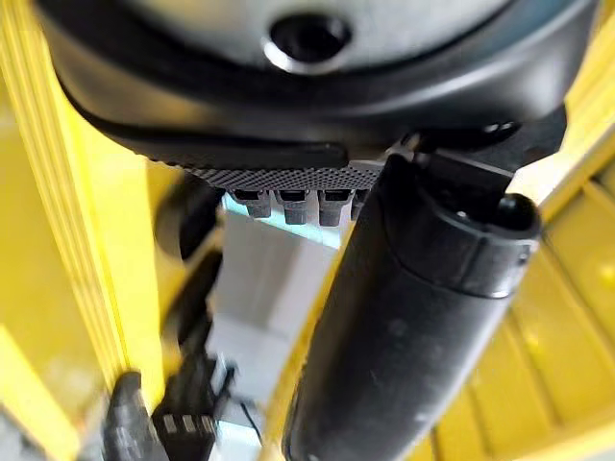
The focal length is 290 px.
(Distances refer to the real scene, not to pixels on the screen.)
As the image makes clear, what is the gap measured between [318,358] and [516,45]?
3.27 inches

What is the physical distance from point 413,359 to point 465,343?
1.3cm

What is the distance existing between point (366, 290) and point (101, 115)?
67 millimetres

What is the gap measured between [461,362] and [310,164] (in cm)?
5.8

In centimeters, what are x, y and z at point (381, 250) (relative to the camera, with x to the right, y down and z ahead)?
(1.3, 0.1, 6.4)

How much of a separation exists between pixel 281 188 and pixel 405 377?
0.067 m

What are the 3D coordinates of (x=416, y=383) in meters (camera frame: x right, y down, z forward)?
(0.024, 0.035, 0.074)

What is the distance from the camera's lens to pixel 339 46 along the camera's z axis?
0.144ft

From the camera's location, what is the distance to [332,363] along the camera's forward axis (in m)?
0.083

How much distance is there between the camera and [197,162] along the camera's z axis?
0.068 m

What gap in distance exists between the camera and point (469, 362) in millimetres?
71

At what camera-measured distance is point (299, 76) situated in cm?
4.9

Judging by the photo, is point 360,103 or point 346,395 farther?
point 346,395

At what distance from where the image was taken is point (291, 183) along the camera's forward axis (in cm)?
9.2

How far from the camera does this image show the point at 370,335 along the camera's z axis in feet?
0.237

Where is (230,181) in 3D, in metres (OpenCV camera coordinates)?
(-0.031, -0.021, 0.097)

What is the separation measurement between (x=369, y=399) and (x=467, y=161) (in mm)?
64

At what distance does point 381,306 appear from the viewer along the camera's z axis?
68 millimetres

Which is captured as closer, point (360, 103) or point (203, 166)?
point (360, 103)

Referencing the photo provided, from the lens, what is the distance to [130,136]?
2.40 inches
